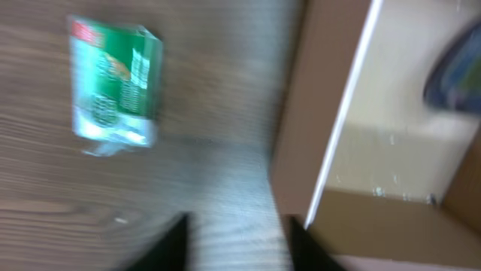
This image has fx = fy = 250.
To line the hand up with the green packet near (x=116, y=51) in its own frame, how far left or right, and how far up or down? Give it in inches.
3.4 inches to the left and 2.0 inches up
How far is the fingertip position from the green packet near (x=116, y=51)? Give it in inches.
Approx. 5.8 inches
